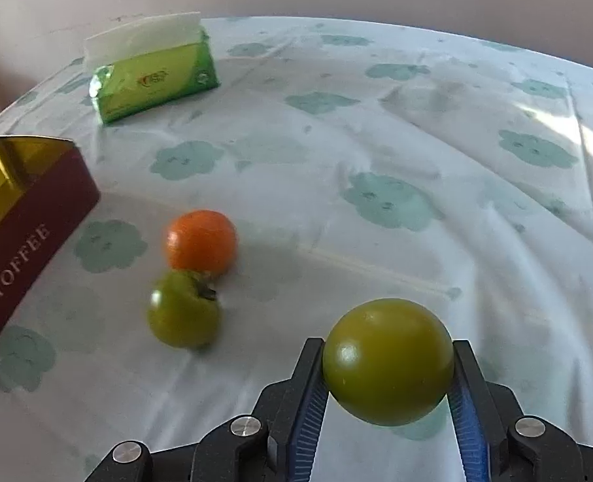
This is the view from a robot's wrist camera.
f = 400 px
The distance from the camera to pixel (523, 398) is 14.4 centimetres.
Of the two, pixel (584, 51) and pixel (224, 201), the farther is pixel (584, 51).
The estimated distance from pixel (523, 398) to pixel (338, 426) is 8.1 centimetres.
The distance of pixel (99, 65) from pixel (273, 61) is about 19.9 centimetres.
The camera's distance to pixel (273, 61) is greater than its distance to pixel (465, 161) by 17.4 centimetres.
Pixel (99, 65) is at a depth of 35.6 centimetres.
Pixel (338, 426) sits 15.4 centimetres from the camera.
